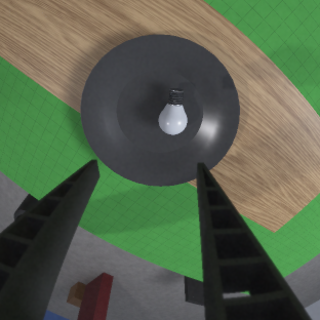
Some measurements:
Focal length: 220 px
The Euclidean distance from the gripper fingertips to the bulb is 12.0 cm.
